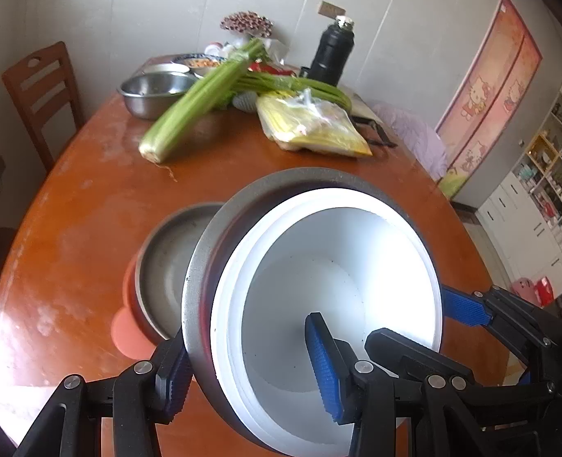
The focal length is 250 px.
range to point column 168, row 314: 7.5 inches
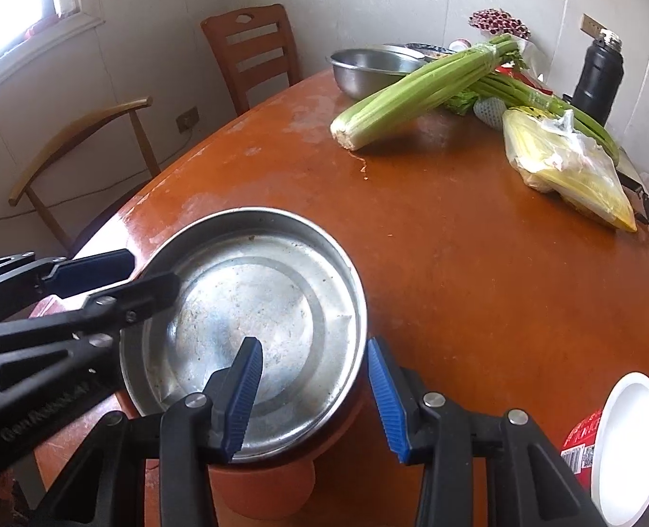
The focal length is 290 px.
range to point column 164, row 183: 11.0 inches
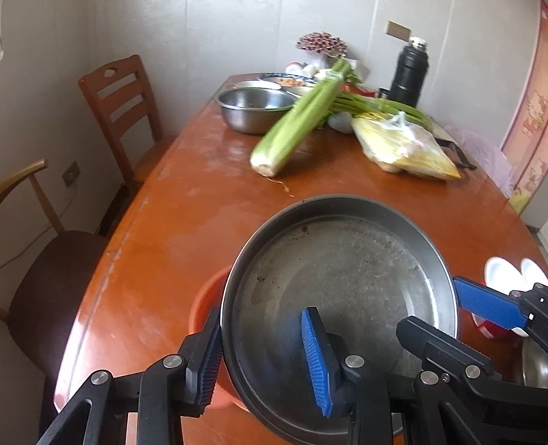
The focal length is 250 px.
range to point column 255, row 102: 20.0 inches
